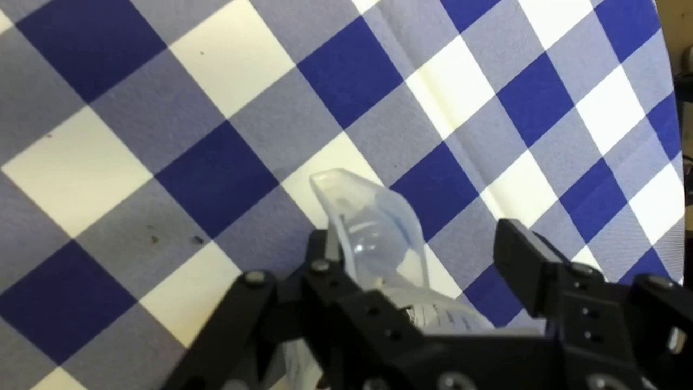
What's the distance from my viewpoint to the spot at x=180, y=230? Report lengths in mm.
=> 193mm
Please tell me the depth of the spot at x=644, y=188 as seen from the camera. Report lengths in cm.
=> 27.4cm
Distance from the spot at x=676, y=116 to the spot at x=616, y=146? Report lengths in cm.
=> 5.6cm
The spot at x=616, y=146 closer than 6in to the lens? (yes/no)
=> No
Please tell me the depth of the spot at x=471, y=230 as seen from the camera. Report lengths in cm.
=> 23.8cm
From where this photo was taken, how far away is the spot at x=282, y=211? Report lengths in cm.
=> 20.5cm
